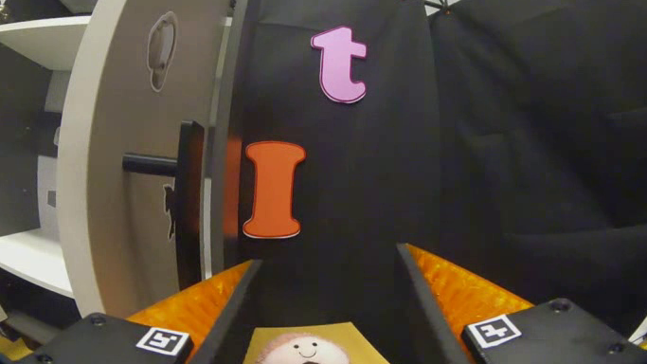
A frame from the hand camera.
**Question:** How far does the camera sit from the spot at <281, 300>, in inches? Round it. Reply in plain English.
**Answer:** The depth of the spot at <281, 300> is 35 inches.

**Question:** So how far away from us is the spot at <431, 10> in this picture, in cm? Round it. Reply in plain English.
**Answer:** Relative to the camera, the spot at <431, 10> sits at a depth of 98 centimeters.

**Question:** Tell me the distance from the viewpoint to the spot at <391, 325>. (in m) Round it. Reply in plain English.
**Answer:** From where the picture was taken, the spot at <391, 325> is about 0.95 meters away.

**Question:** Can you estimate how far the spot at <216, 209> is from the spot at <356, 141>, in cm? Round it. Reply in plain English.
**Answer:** The distance from the spot at <356, 141> to the spot at <216, 209> is 63 centimeters.

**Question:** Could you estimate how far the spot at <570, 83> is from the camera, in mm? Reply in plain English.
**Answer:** The camera is separated from the spot at <570, 83> by 543 millimeters.

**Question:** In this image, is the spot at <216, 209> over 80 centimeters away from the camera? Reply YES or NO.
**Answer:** NO

